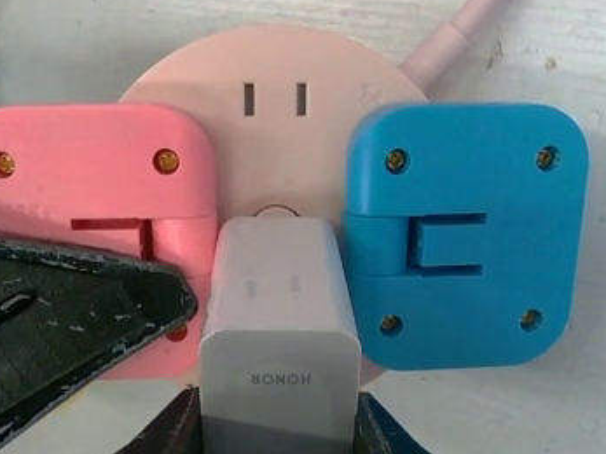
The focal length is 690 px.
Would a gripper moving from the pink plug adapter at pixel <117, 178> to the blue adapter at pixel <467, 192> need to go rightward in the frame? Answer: Yes
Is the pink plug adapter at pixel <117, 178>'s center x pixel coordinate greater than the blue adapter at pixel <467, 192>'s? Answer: No
